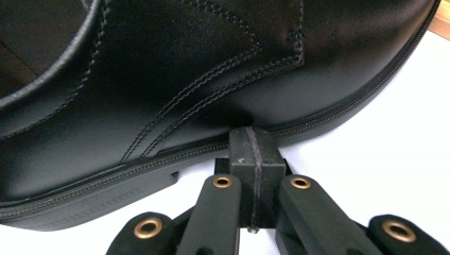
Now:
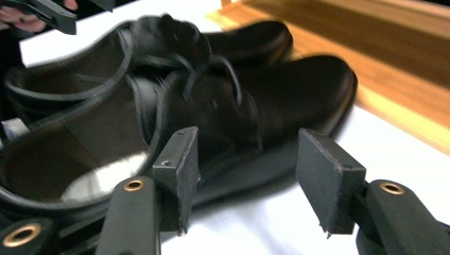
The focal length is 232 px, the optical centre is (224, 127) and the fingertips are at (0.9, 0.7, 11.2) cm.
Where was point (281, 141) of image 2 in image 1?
[330, 58]
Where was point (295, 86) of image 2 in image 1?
out of view
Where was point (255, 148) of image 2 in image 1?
[292, 59]
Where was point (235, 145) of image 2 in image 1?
[261, 48]
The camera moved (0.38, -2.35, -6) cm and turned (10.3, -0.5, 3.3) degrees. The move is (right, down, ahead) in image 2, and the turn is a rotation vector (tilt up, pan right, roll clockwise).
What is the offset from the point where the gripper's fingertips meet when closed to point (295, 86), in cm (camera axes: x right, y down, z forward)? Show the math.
Same point in image 1: out of view, so can't triangulate
Depth by eye ≈ 19.5 cm
Right of the camera = (x - centre x) × depth / focal length = (295 - 224) × 19.5 / 232 = 6.0 cm
Down from the camera = (y - centre y) × depth / focal length = (86 - 127) × 19.5 / 232 = -3.4 cm
From the fingertips = (right, down, depth) - fingertips = (6.0, -3.4, 19.5) - (0.9, 0.7, 11.2) = (5.1, -4.1, 8.3) cm
If I closed now, would that point be between the fingertips? no
